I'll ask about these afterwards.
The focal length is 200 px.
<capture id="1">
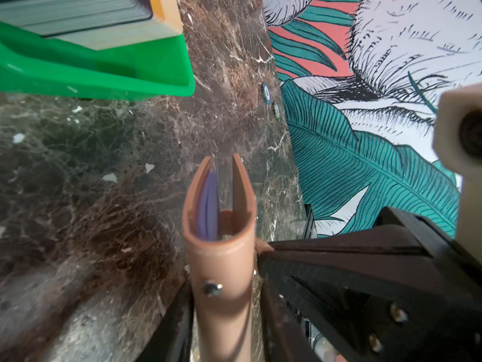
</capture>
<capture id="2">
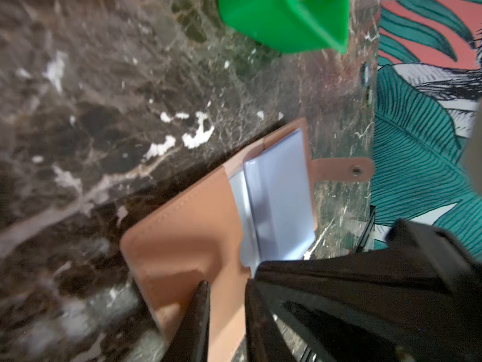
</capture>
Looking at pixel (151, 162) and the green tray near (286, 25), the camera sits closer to pixel (151, 162).
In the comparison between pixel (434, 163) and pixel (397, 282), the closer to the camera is pixel (397, 282).
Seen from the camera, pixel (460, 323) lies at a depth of 3.1 inches.
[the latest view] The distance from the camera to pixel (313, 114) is 8.4 inches.
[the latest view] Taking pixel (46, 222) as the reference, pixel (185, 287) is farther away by 1.3 inches.
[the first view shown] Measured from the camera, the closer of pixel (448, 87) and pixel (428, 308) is pixel (428, 308).
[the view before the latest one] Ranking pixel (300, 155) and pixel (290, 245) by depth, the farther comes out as pixel (300, 155).
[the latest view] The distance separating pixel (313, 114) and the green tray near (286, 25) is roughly 4.8 inches.
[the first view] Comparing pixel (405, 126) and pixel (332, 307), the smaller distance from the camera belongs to pixel (332, 307).
